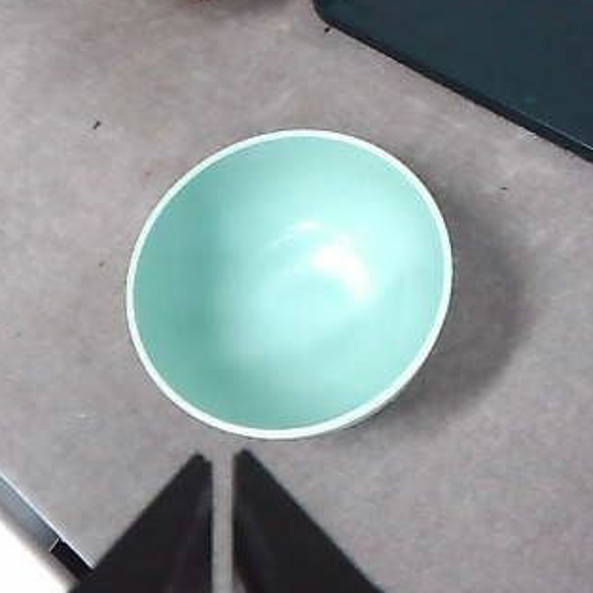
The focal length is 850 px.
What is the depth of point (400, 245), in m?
0.333
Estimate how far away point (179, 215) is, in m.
0.352
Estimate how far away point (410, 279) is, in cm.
33.0
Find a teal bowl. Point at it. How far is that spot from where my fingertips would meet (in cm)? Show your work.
Where the fingertips would meet: at (224, 481), depth ≈ 12.3 cm
Teal bowl: at (288, 277), depth ≈ 36.5 cm
Forward = object depth - fingertip depth = 36.5 - 12.3 = 24.2 cm
Right of the fingertips ≈ 2.9 cm
Down from the fingertips ≈ -2.9 cm
Distance = √(forward² + right² + down²) = √(24.2² + 2.9² + (-2.9)²) = 24.5 cm
